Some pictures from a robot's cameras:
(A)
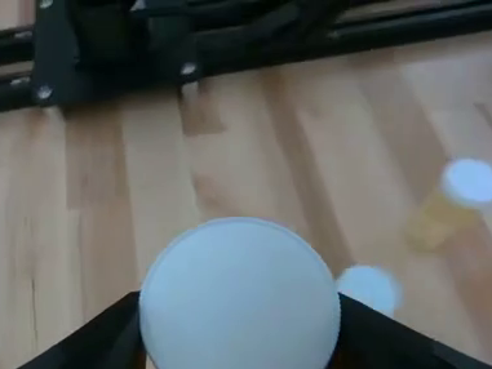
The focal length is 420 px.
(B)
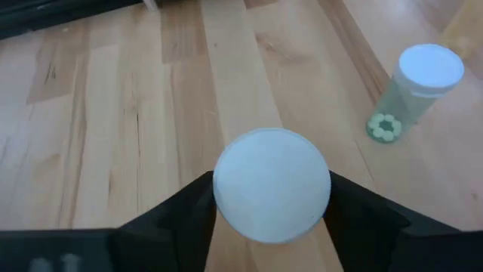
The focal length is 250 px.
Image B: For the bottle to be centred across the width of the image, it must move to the left.
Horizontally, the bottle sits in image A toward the right.
